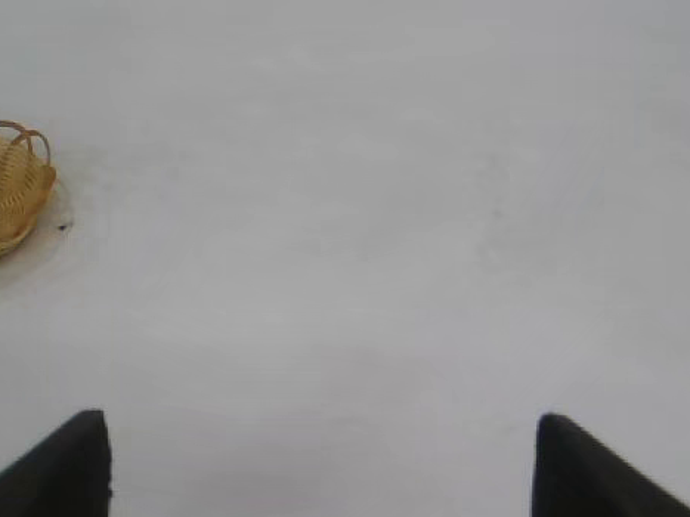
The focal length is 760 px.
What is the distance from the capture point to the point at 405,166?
1.645 feet

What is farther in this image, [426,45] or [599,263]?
[426,45]

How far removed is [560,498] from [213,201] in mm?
389

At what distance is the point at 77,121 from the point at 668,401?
0.405 meters

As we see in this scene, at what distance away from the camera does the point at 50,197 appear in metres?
0.472

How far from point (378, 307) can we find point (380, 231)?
58 mm

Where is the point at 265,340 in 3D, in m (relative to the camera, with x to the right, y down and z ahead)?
(-0.043, 0.044, 0.407)

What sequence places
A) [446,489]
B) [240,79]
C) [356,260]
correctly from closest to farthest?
[446,489]
[356,260]
[240,79]

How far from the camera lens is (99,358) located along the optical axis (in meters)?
0.397

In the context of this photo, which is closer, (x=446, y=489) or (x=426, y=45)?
(x=446, y=489)

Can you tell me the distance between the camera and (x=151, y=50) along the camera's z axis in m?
0.579

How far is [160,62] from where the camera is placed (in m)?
0.570

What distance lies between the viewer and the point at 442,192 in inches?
19.10

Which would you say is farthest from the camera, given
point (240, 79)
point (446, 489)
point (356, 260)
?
point (240, 79)

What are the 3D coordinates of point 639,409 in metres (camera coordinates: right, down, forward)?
(0.147, 0.076, 0.384)

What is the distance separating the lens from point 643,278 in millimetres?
441

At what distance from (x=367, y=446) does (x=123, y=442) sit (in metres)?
0.119

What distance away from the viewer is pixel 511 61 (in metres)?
0.582

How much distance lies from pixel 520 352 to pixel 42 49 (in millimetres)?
424

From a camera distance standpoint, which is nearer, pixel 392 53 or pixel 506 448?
pixel 506 448

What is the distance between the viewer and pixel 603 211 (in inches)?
18.74

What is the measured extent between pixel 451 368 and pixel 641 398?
0.095 m

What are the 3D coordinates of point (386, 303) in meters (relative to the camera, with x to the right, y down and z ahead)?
(0.023, 0.025, 0.425)
